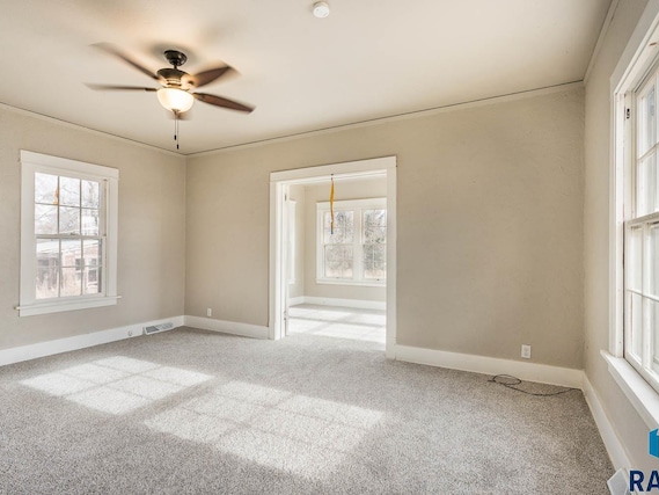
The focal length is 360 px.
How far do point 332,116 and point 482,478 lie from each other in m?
3.55

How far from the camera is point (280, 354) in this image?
4277 millimetres

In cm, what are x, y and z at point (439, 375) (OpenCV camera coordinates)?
(108, 125, 356)

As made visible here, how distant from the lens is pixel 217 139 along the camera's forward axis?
495 centimetres

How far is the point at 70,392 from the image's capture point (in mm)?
3093

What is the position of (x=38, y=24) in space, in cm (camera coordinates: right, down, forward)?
(-193, -148, 240)

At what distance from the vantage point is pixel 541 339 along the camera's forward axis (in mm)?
3370

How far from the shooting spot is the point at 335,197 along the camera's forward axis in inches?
305

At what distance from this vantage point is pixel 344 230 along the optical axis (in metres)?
7.79

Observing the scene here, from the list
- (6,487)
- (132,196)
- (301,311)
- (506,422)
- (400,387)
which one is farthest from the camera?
(301,311)

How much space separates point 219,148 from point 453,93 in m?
3.41

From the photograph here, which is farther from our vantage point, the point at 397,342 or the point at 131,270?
the point at 131,270

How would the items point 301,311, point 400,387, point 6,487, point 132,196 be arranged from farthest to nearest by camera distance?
point 301,311 > point 132,196 > point 400,387 > point 6,487

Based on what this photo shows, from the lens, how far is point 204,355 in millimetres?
4190

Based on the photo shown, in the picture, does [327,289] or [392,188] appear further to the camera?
[327,289]

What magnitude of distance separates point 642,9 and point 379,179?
18.6ft

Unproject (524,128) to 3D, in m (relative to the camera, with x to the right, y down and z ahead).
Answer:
(1.84, -1.13, 3.43)

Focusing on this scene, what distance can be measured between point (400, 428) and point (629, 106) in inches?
97.0

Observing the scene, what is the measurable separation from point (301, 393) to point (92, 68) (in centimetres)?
323

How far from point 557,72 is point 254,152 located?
3.65m

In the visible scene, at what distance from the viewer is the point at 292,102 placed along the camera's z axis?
12.2ft

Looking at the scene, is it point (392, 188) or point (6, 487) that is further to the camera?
point (392, 188)

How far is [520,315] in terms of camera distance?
11.4 ft
